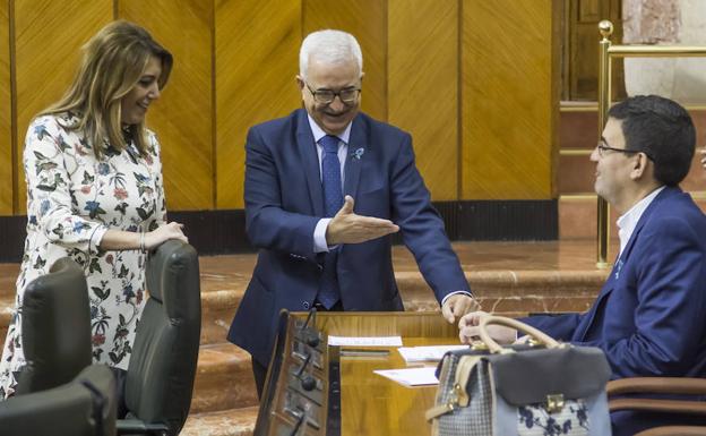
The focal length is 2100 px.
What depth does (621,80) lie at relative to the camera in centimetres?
1595

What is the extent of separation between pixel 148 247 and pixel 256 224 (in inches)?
11.7

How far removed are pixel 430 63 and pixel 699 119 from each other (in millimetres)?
1843

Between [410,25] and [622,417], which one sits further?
[410,25]

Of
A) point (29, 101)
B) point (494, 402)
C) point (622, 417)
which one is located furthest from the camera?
point (29, 101)

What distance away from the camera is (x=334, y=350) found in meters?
4.97

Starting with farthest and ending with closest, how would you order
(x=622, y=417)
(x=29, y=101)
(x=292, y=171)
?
1. (x=29, y=101)
2. (x=292, y=171)
3. (x=622, y=417)

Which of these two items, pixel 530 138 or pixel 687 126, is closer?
pixel 687 126

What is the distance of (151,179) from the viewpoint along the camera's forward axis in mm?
5742

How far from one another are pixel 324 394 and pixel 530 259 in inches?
230

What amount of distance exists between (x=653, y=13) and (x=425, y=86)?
1.51 meters

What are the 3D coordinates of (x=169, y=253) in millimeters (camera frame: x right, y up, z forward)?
(-431, -82, 4910)

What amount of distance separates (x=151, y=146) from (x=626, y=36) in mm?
6694

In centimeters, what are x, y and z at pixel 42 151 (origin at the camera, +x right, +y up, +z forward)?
(-80, 17, 541)

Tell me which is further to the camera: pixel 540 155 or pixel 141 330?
pixel 540 155

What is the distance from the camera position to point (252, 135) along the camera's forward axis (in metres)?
5.59

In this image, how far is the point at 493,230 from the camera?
1124 centimetres

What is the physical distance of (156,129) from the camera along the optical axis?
33.7 feet

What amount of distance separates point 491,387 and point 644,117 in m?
1.60

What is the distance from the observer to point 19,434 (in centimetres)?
259

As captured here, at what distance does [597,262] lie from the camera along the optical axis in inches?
376

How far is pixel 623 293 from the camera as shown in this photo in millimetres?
4655

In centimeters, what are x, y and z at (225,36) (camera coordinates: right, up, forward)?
(-64, 91, 1050)
